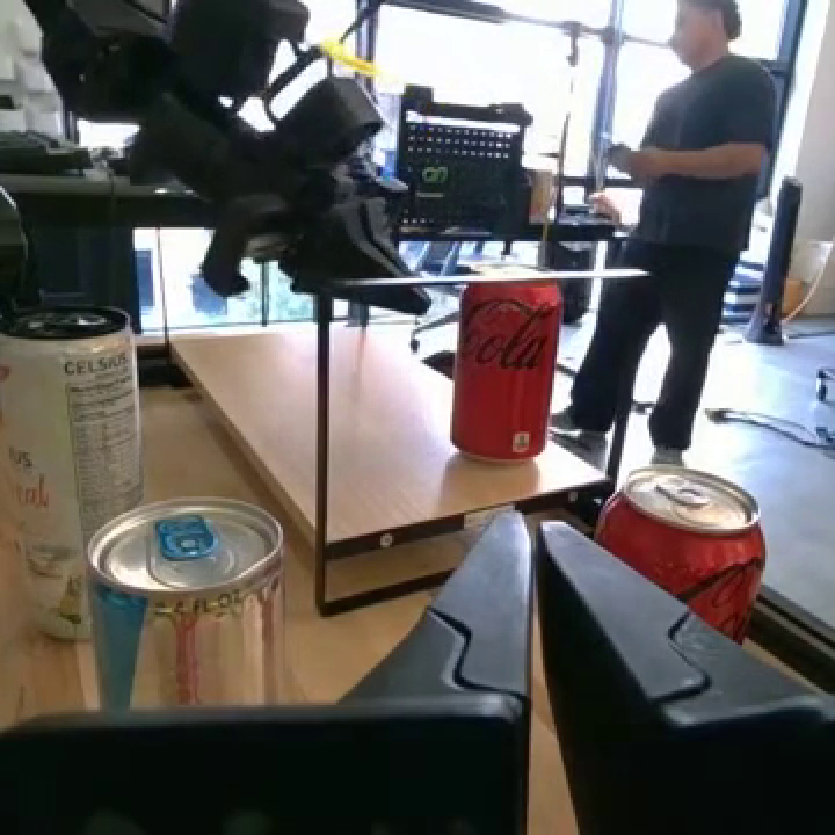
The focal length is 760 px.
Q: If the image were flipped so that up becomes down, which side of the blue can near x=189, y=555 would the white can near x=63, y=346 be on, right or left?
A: left
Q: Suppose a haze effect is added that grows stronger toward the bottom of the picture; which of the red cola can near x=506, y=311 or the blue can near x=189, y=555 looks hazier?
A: the blue can
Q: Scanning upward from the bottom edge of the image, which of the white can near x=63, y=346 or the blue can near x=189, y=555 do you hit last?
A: the white can
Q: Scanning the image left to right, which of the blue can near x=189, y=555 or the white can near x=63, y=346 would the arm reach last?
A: the blue can
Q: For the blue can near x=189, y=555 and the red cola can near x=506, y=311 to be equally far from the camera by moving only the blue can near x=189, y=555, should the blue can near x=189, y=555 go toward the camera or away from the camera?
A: away from the camera
